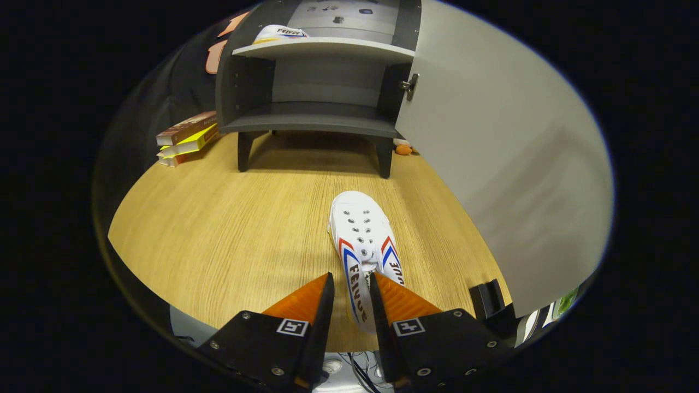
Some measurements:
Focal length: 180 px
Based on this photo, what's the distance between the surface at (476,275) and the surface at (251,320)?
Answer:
approx. 29.7 centimetres
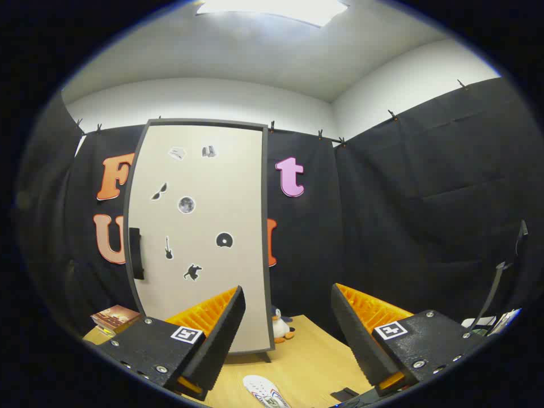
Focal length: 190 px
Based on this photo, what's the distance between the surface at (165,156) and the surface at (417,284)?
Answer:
approx. 121.5 centimetres
